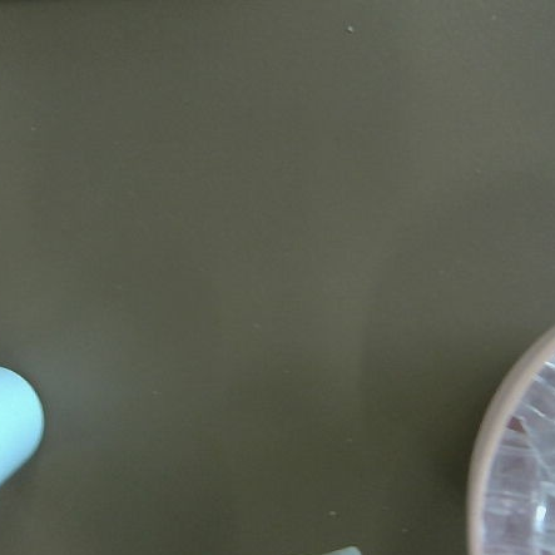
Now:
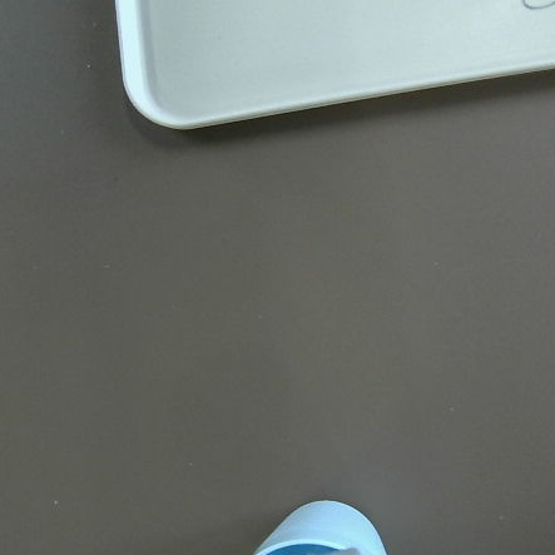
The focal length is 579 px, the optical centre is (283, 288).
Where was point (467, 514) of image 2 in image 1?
[127, 388]
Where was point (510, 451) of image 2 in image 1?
[170, 331]
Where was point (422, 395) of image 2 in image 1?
[96, 272]
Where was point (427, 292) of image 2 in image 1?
[109, 172]
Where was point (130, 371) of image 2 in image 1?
out of view
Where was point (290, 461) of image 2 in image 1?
out of view
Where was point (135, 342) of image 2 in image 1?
out of view
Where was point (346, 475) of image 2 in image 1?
[20, 345]
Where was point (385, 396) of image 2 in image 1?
[61, 272]
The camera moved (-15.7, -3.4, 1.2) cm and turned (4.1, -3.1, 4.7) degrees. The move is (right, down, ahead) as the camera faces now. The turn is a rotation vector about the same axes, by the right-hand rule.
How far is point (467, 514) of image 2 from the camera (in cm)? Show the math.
Same point in image 1: (127, 388)
Lens distortion: small
Without the rotation = (127, 388) rotated by (-4.1, 3.1, -4.7) degrees = (168, 441)
Parallax in x = 168 - 467 = -299 px
Pixels from centre = 168 - 283 = -115 px
Depth = (focal length × move right - pixels from centre × move ahead) / parallax = (579 × (-15.7) - (-115) × 1.2) / (-299) = (-9090.3 - (-138)) / (-299) = -8952.3 / (-299) = 29.9 cm
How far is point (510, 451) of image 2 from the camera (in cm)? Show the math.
Same point in image 1: (170, 331)
Lens distortion: small
Without the rotation = (170, 331) rotated by (-4.1, 3.1, -4.7) degrees = (207, 380)
Parallax in x = 207 - 510 = -303 px
Pixels from centre = 207 - 283 = -76 px
Depth = (focal length × move right - pixels from centre × move ahead) / parallax = (579 × (-15.7) - (-76) × 1.2) / (-303) = (-9090.3 - (-91.2)) / (-303) = -8999.1 / (-303) = 29.7 cm
